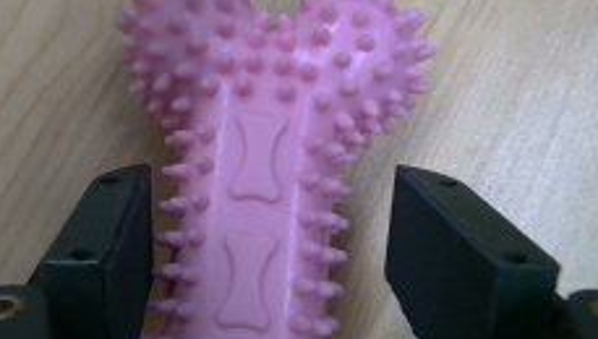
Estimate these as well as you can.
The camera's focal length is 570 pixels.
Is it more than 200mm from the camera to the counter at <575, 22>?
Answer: no
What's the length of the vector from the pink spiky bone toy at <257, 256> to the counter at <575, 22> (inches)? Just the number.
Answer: 4.0
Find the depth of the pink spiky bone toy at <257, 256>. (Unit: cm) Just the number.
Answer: 7.8
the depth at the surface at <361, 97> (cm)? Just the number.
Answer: 8.8
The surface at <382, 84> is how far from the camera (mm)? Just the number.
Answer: 88
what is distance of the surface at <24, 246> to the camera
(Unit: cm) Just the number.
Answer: 11.4
